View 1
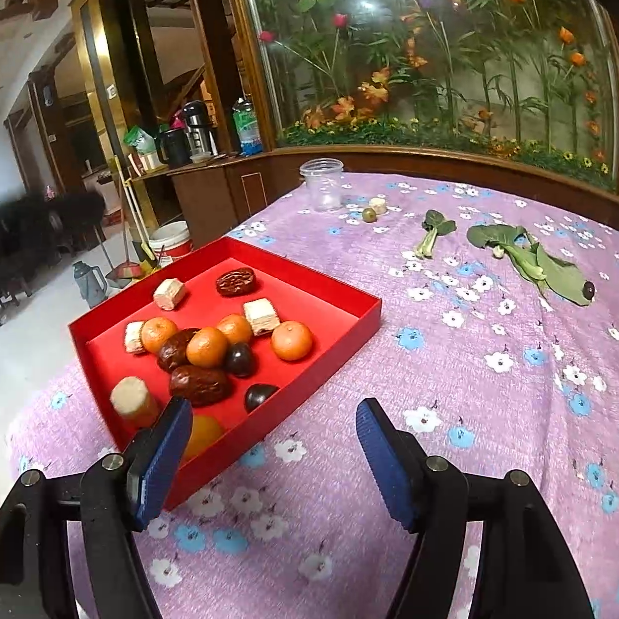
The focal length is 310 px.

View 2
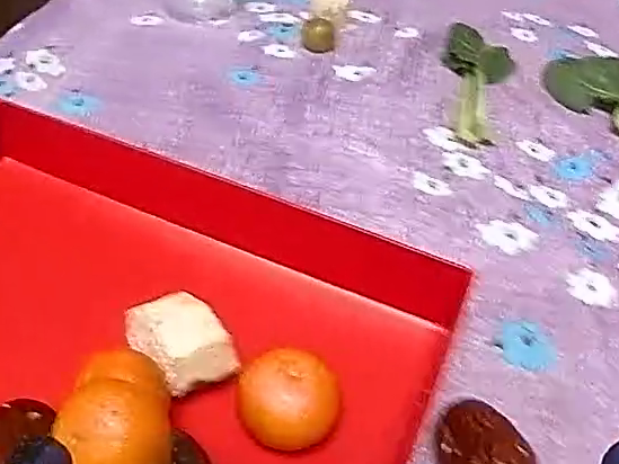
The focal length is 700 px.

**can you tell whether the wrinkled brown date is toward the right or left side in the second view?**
Right

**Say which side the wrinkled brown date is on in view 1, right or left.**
Left

